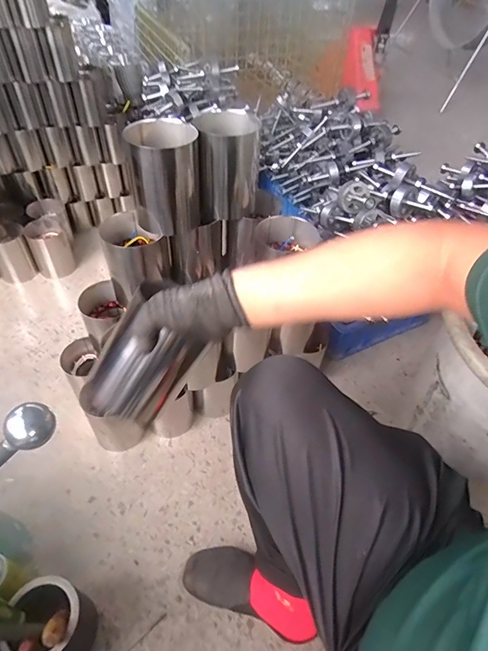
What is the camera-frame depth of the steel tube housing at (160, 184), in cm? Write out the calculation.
Opposite edges: (161, 118), (164, 236)
Real size parallel to the image plane ≈ 21.4 cm
Size in pixels = √((164 − 161)² + (236 − 118)²) = 118 px
Focal length ≈ 390 px
Distance from the camera = focal length × real size / size in pixels = 390 × 21.4 / 118 = 70.7 cm
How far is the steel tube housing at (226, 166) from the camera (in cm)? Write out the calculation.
Opposite edges: (224, 110), (235, 220)
Real size parallel to the image plane ≈ 21.5 cm
Size in pixels = √((235 − 224)² + (220 − 110)²) = 111 px
Distance from the camera = focal length × real size / size in pixels = 390 × 21.5 / 111 = 75.5 cm
